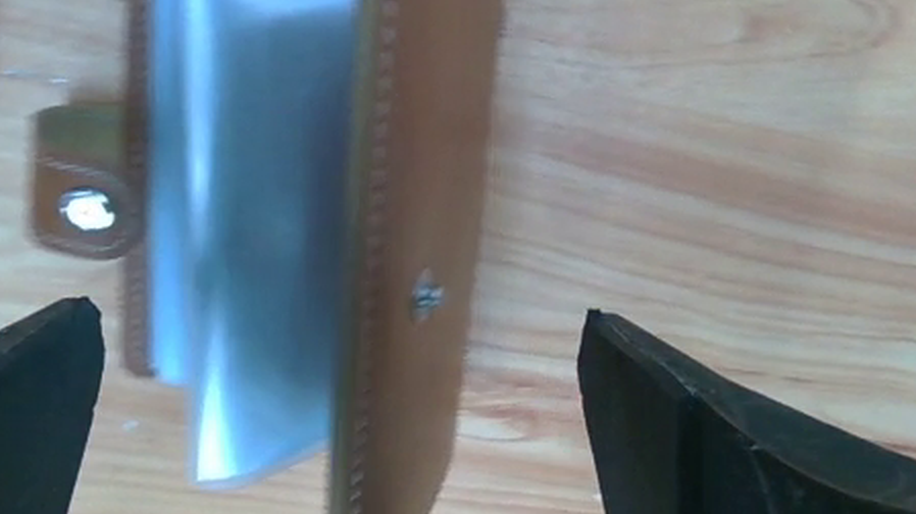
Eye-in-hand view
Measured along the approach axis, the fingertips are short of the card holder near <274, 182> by 3 centimetres.
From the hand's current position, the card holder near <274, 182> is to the left.
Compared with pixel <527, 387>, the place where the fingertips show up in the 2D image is higher.
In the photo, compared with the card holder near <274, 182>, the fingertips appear lower.
